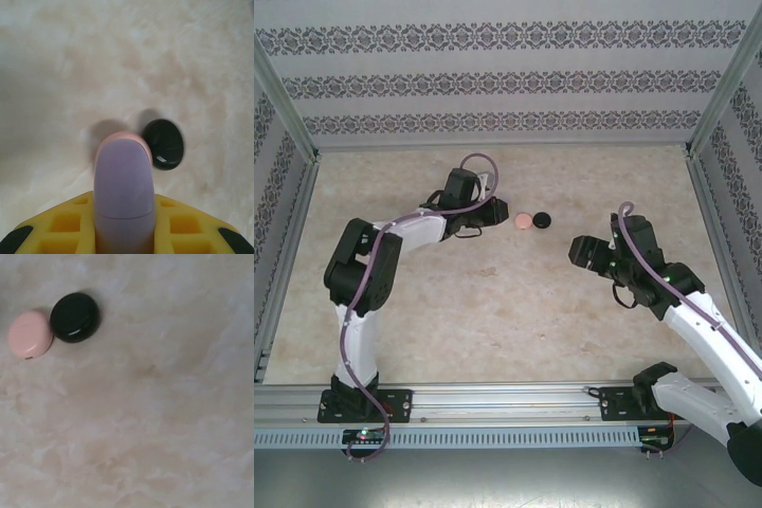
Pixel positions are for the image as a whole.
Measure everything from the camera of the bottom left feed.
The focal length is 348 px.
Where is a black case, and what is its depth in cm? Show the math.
Location: (75, 317)
Endpoints: (50, 317), (100, 317)
Size in the image = 100 - 50 = 50 px
Physical size: about 4.8 cm
Distance = focal length * physical size / size in the image = 348 * 4.8 / 50 = 33.4 cm
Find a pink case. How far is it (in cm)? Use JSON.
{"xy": [30, 333], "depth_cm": 33.5}
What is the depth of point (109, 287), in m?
0.333
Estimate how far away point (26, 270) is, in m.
0.385
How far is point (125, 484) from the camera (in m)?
0.281
